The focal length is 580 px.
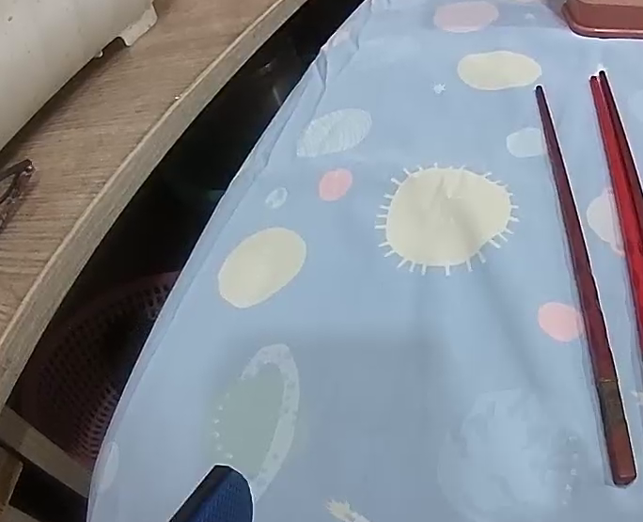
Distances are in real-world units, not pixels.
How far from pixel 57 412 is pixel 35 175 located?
0.920ft

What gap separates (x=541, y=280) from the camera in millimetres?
224

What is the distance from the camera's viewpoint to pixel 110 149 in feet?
1.068

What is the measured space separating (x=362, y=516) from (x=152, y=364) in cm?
13.1

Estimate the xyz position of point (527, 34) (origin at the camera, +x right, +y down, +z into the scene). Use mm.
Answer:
(135, -161, 362)

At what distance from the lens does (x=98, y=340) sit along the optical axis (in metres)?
0.595

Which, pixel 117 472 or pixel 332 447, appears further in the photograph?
pixel 117 472

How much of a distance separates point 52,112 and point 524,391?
40.0 centimetres

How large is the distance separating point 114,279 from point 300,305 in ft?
1.492

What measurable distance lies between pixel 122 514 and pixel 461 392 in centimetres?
15.1

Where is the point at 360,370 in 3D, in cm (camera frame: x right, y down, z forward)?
(1.5, 4.2, 22.4)

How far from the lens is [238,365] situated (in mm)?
247

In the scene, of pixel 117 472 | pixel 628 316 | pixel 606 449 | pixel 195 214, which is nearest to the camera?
pixel 606 449

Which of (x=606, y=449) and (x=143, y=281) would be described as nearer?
(x=606, y=449)

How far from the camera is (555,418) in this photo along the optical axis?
18.3 cm

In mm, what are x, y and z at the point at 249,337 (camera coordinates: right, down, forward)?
(-33, 33, 255)

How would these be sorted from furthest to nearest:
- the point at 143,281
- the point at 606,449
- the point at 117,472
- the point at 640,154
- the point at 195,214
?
the point at 195,214 > the point at 143,281 > the point at 640,154 > the point at 117,472 > the point at 606,449

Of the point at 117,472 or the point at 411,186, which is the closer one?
the point at 117,472

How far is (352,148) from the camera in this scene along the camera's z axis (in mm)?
323

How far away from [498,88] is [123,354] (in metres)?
0.472

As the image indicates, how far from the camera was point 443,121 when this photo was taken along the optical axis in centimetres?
31.8

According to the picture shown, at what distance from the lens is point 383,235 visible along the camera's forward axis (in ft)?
0.884

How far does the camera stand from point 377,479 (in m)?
0.191
